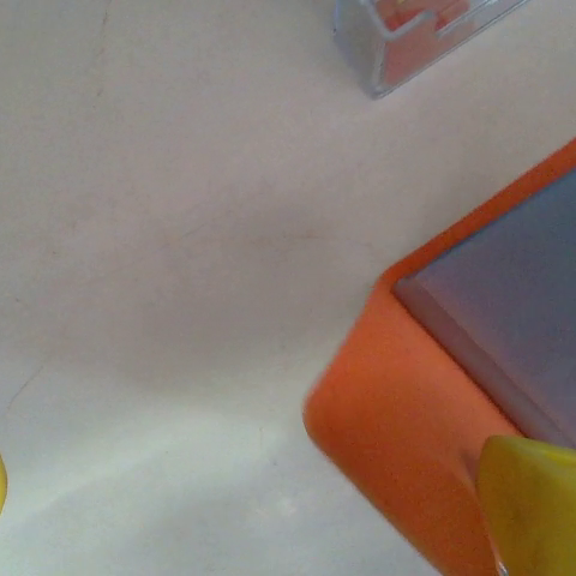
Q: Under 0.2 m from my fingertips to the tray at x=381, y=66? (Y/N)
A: Y.
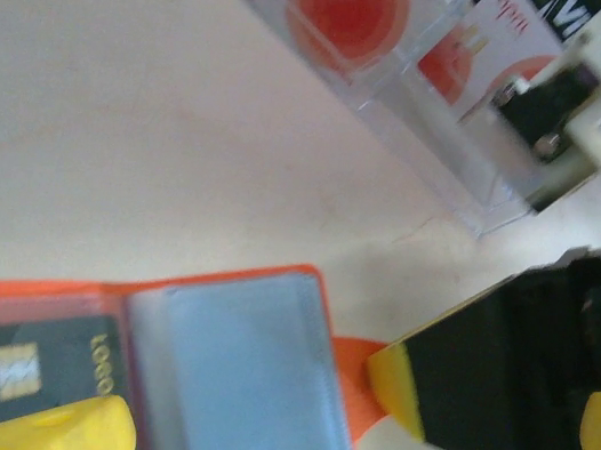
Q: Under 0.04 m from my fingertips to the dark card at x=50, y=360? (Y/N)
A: N.
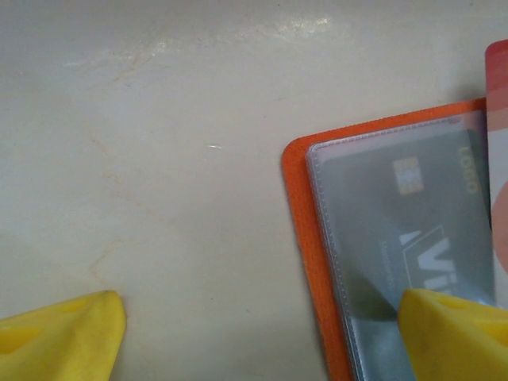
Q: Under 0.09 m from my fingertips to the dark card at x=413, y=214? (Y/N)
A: Y.
